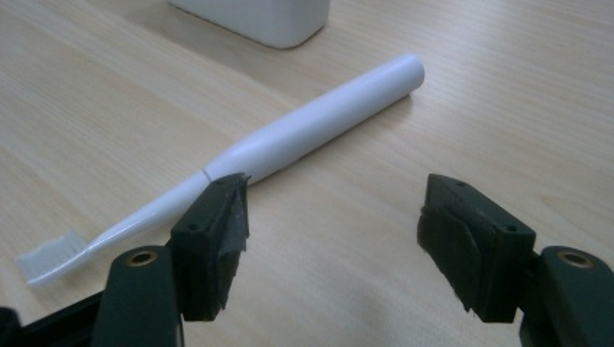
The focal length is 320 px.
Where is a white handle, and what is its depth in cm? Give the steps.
Location: (283, 140)
Opposite edges: (305, 104), (326, 141)
Span in the image = √((326 - 305)² + (141 - 104)²) = 43 px
Real span ≈ 2.4 cm
Distance = focal length · real span / span in the image = 320 · 2.4 / 43 = 17.9 cm
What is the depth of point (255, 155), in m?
0.162
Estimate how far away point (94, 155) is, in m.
0.178
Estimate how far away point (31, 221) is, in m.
0.154
